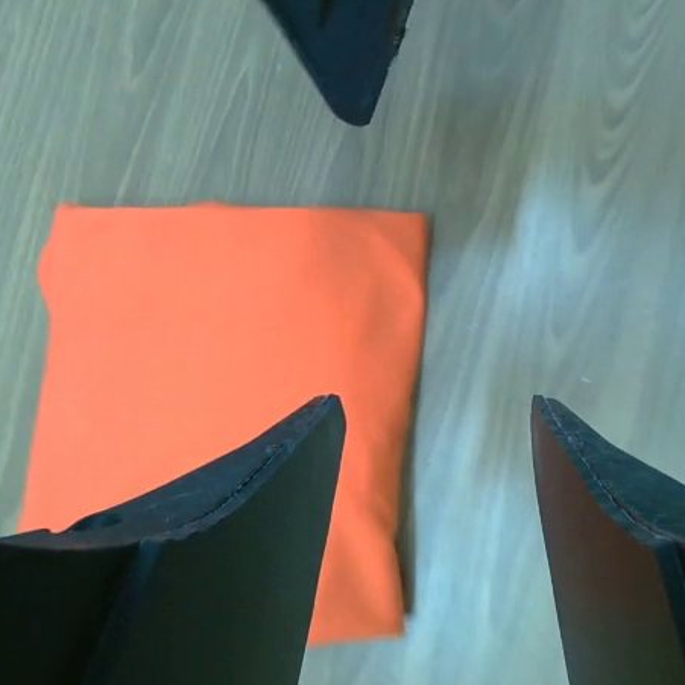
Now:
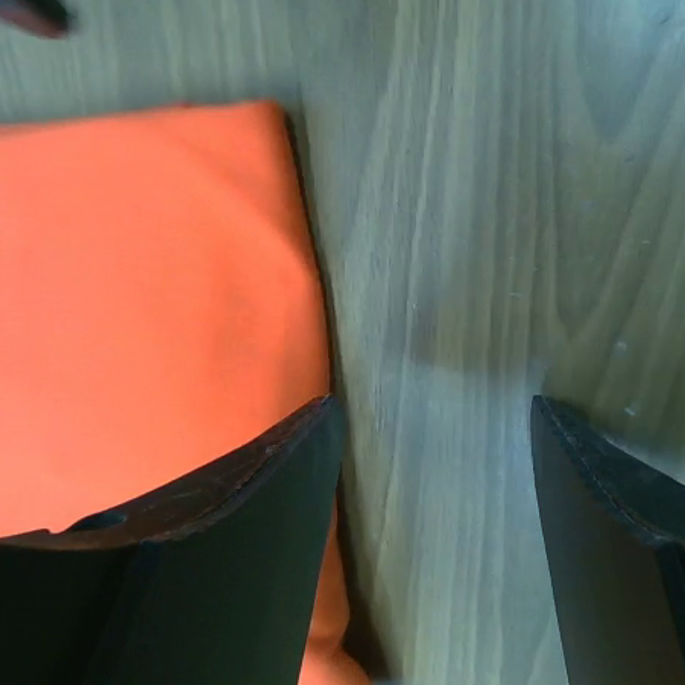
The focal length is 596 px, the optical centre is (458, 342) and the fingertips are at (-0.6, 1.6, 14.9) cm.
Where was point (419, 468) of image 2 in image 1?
[461, 424]
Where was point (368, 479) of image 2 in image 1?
[422, 433]
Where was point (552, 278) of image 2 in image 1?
[553, 311]
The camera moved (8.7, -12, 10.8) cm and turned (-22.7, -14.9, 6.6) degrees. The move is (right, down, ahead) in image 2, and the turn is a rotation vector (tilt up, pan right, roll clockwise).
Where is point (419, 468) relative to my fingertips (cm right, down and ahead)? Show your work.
Same point in image 1: (461, 424)
Lens distortion: small
Corrected for the turn = (461, 424) rotated by (22.7, 14.9, -6.6) degrees = (620, 171)
Shift in y = 171 - 468 = -297 px
Pixels from centre = 171 - 342 = -171 px
Depth = (focal length × move down - pixels from centre × move ahead) / shift = (596 × (-12) - (-171) × 10.8) / (-297) = (-7152 - (-1846.8)) / (-297) = -5305.2 / (-297) = 17.9 cm
Right of the camera = (x - centre x) × depth / focal length = (419 - 458) × 17.9 / 596 = -1.2 cm
Down from the camera = (y - centre y) × depth / focal length = (468 - 342) × 17.9 / 596 = 3.8 cm
From the fingertips = (right, down, depth) - fingertips = (-1.2, 3.8, 17.9) - (-0.6, 1.6, 14.9) = (-0.6, 2.2, 3.0) cm
Would the fingertips close on that exact spot? no
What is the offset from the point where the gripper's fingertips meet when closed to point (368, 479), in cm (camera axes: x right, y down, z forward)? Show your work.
Same point in image 1: (422, 433)
Lens distortion: small
Corrected for the turn = (422, 433) rotated by (22.7, 14.9, -6.6) degrees = (578, 186)
Shift in y = 186 - 479 = -293 px
Pixels from centre = 186 - 342 = -156 px
Depth = (focal length × move down - pixels from centre × move ahead) / shift = (596 × (-12) - (-156) × 10.8) / (-293) = (-7152 - (-1684.8)) / (-293) = -5467.2 / (-293) = 18.7 cm
Right of the camera = (x - centre x) × depth / focal length = (368 - 458) × 18.7 / 596 = -2.8 cm
Down from the camera = (y - centre y) × depth / focal length = (479 - 342) × 18.7 / 596 = 4.3 cm
From the fingertips = (right, down, depth) - fingertips = (-2.8, 4.3, 18.7) - (-0.6, 1.6, 14.9) = (-2.2, 2.7, 3.8) cm
Would the fingertips close on that exact spot? no
